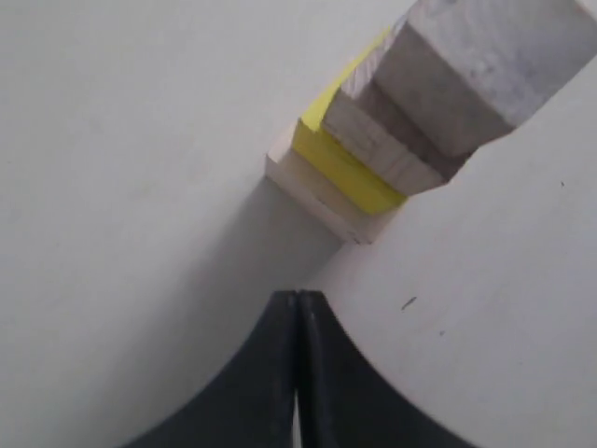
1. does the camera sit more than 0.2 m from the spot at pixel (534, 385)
Yes
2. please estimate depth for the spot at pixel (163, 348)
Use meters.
0.314 m
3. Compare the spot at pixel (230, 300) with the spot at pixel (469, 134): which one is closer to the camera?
The spot at pixel (469, 134)
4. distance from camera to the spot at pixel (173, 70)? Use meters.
0.333 m
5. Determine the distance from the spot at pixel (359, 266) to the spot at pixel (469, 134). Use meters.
0.214 m
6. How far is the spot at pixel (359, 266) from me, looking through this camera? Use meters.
0.333 m
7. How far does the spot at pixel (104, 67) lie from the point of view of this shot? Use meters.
0.329 m
